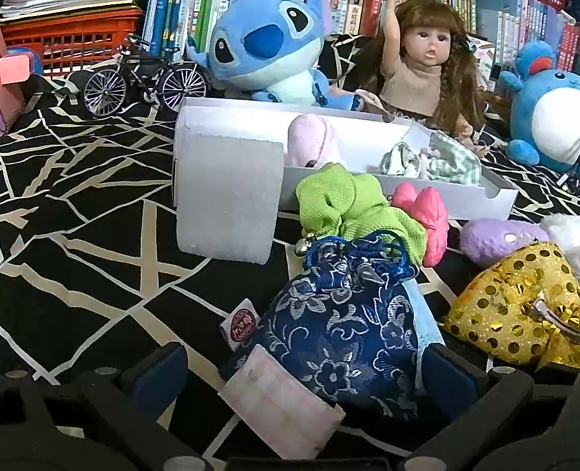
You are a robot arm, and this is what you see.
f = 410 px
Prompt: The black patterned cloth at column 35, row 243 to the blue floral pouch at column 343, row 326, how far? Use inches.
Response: 7.3 in

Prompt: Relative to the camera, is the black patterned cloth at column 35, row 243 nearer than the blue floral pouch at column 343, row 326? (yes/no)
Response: no

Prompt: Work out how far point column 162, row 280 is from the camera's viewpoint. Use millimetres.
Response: 207 mm

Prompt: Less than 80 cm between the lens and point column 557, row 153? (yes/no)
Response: yes

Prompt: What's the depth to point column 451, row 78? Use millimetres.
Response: 535 mm

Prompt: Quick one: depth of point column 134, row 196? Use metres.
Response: 0.283 m

